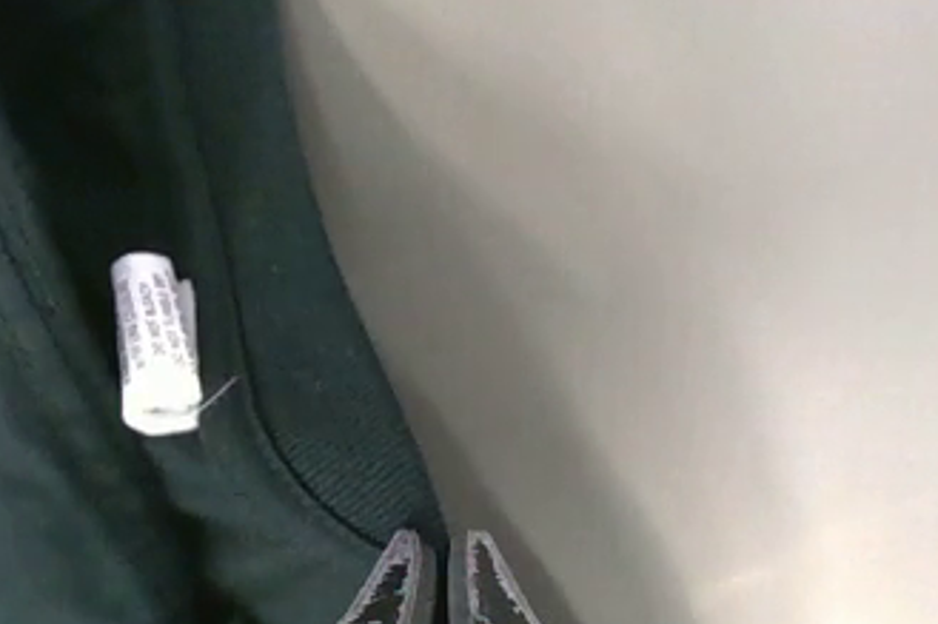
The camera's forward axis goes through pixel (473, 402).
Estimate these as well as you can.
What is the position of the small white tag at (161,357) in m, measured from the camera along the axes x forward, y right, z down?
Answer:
(0.166, -0.046, -0.007)
